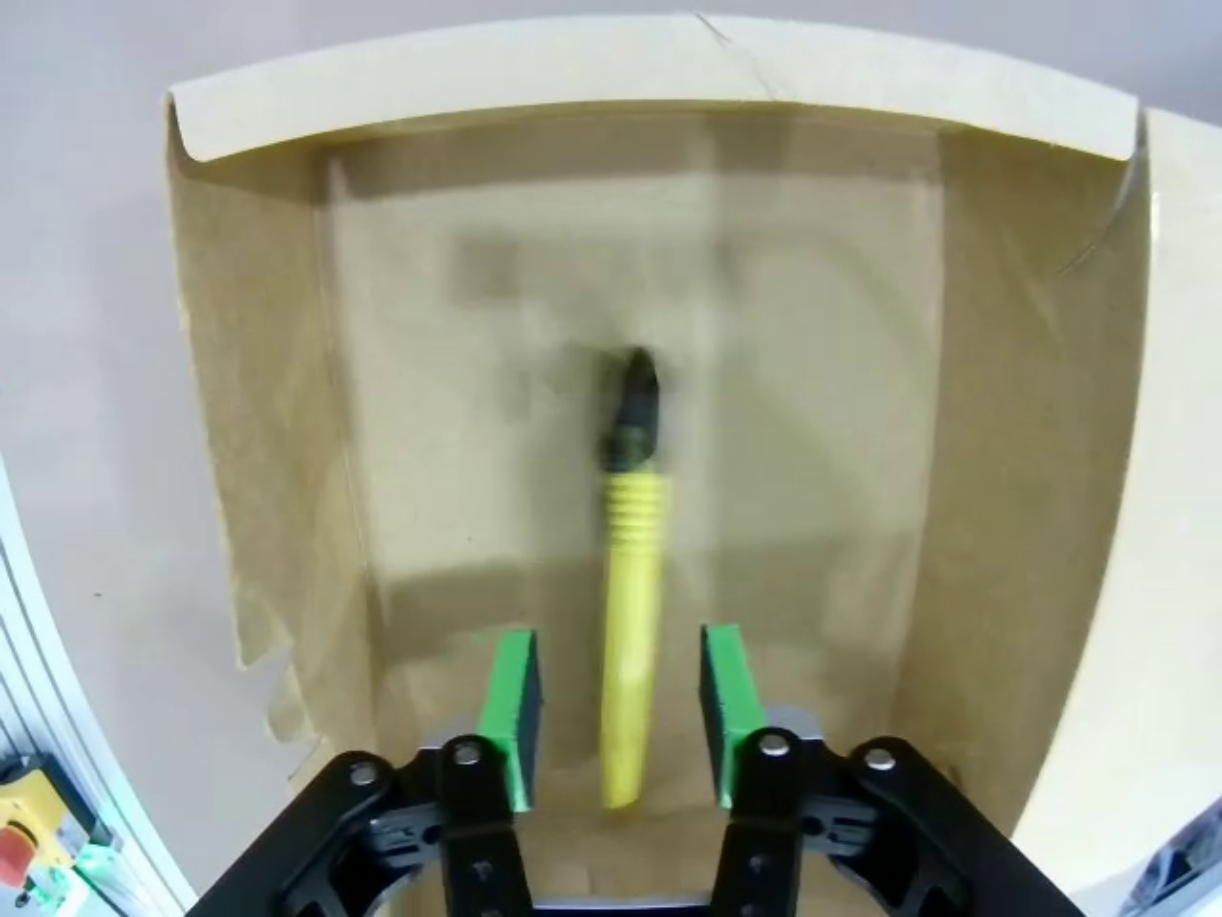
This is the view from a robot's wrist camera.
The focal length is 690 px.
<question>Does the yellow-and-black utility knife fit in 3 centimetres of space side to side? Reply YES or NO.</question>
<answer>YES</answer>
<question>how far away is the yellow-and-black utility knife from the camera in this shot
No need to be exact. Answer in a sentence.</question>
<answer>The distance from the camera to the yellow-and-black utility knife comes out to 18 centimetres.</answer>
